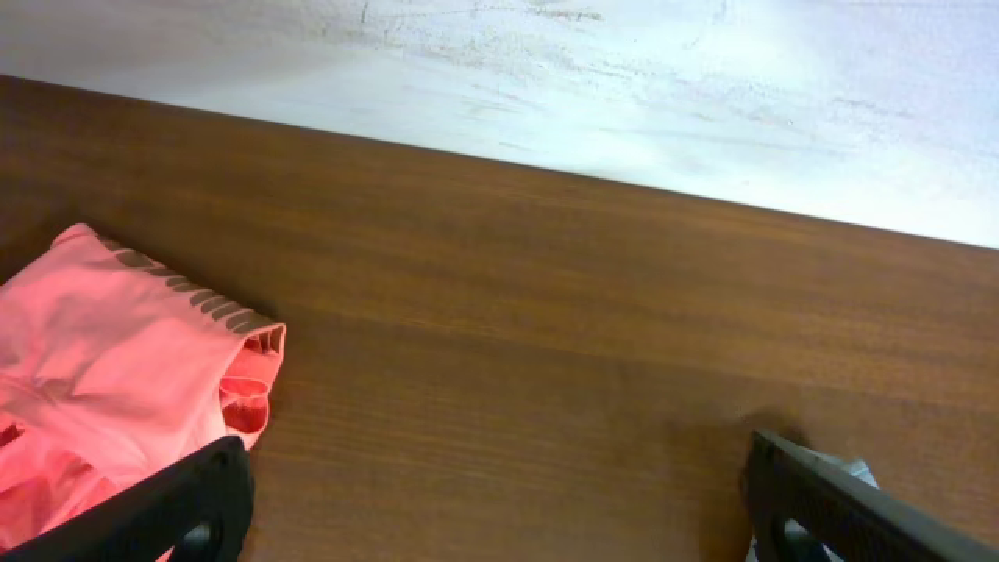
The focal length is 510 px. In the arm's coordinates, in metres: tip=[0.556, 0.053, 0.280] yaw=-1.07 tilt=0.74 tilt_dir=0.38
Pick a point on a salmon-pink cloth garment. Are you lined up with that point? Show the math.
Salmon-pink cloth garment: pixel (141, 359)
Spot straight below the gripper: (453, 434)
Offset right in the picture: about -0.191 m
Offset up in the picture: about 0.042 m
Picture right, in the arm's axes = (cos(yaw), sin(yaw)) = (cos(-1.07), sin(-1.07)) = (0.480, -0.877)
Picture up, in the arm's axes = (-sin(yaw), cos(yaw)) = (0.877, 0.480)
Move = offset right * picture right + offset up * picture up = -0.191 * (0.480, -0.877) + 0.042 * (0.877, 0.480) = (-0.055, 0.188) m
New position = tip + move = (0.556, 0.053) + (-0.055, 0.188) = (0.501, 0.241) m
Distance to move = sqrt((-0.055)^2 + 0.188^2) = 0.196 m
Lined up (within 0.02 m)? 0.196 >= 0.02, so no
